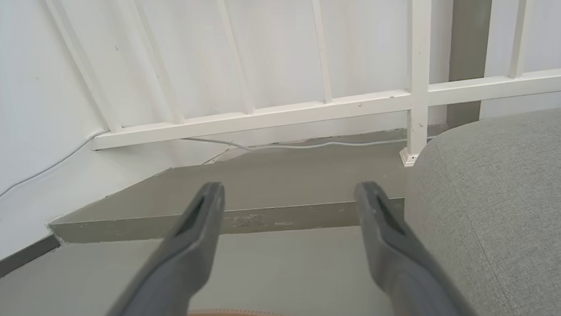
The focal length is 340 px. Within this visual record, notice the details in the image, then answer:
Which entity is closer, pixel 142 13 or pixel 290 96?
pixel 142 13

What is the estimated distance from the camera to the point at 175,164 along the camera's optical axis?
1.09 metres

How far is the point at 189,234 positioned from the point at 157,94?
3.241ft

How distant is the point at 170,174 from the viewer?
105.3cm

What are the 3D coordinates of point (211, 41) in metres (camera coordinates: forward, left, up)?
(0.993, 0.204, 0.346)

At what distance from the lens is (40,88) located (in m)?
0.81

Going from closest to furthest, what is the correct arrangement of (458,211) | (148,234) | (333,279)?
(458,211) < (333,279) < (148,234)

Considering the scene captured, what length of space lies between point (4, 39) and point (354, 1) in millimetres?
854

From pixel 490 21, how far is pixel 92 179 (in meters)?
1.14

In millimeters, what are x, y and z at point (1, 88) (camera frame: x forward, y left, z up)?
(764, 657, 165)

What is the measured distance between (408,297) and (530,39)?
92.0cm

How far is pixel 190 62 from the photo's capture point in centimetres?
101.9

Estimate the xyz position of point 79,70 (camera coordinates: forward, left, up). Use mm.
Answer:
(841, 513, 223)

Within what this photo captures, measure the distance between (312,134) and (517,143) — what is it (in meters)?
0.72

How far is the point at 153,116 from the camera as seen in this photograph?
1005mm

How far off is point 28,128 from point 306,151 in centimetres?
73.2

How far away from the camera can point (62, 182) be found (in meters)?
0.91

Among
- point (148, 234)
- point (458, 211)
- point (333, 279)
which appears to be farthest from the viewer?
point (148, 234)

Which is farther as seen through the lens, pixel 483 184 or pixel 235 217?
pixel 235 217

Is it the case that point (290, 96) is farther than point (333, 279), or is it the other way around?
point (290, 96)

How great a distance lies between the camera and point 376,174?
81.8cm

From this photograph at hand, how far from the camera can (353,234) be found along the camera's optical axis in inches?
29.59

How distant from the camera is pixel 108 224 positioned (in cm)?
89.1
